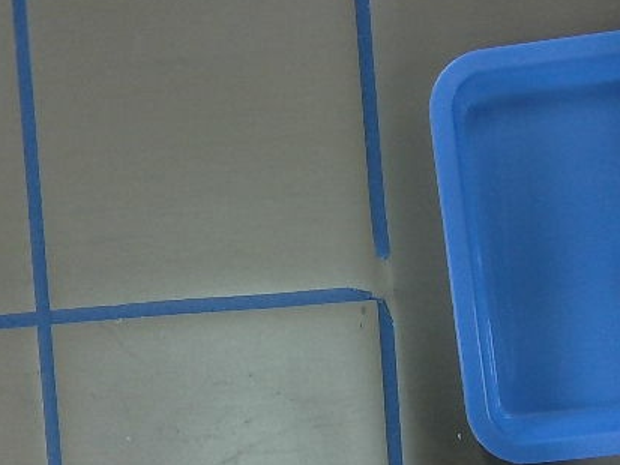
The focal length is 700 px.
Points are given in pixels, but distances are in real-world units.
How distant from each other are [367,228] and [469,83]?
11.7 cm

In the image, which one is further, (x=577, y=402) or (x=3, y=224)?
(x=3, y=224)

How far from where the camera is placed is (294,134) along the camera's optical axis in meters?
0.486

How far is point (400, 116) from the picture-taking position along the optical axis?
18.80 inches

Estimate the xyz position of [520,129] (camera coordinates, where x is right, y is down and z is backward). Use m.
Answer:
(0.142, -0.070, -0.466)

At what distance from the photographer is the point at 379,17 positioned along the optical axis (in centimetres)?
48.2

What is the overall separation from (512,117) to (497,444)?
21.7cm

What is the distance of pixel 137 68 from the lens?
0.502m

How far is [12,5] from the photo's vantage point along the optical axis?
0.515 meters

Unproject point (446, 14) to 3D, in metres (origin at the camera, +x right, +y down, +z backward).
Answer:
(0.093, -0.148, -0.477)

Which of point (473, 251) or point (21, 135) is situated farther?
point (21, 135)

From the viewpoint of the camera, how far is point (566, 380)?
45.6 centimetres

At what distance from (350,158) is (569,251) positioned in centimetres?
16.2

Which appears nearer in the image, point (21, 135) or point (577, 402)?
point (577, 402)

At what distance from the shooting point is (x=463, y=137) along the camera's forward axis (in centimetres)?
46.9

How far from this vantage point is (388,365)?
0.471 metres

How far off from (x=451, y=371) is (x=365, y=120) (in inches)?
7.14

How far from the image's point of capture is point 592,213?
1.503 ft

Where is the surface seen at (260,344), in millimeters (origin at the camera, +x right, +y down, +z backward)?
(-34, 78, -483)

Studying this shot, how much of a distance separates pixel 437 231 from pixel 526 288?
0.071 meters

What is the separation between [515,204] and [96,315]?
300 mm
